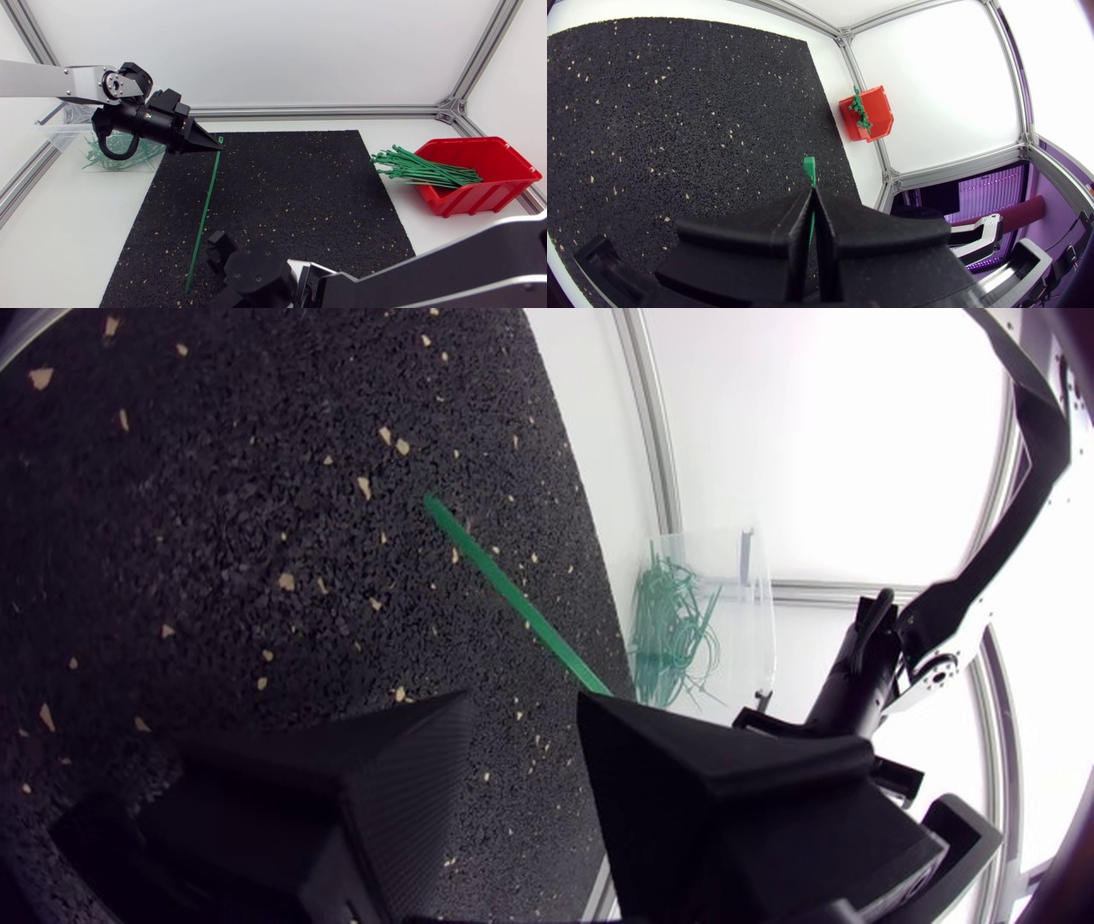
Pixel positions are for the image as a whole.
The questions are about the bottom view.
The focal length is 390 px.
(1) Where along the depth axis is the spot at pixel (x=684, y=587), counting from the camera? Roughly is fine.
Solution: 47 cm
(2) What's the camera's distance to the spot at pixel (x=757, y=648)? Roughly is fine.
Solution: 35 cm
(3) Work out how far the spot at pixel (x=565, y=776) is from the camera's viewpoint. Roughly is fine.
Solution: 27 cm
